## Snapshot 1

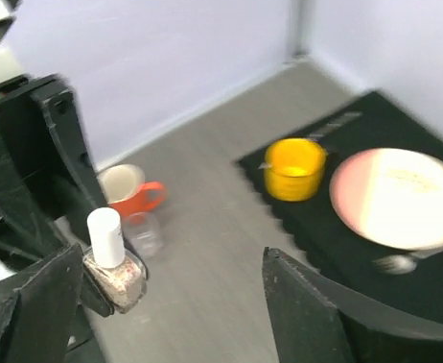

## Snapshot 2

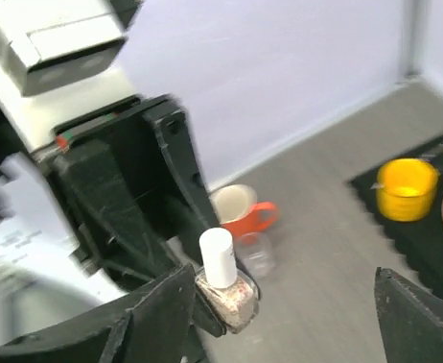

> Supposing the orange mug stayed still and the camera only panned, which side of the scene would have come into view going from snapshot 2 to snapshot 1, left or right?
right
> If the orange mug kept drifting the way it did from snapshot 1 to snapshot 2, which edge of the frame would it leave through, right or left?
right
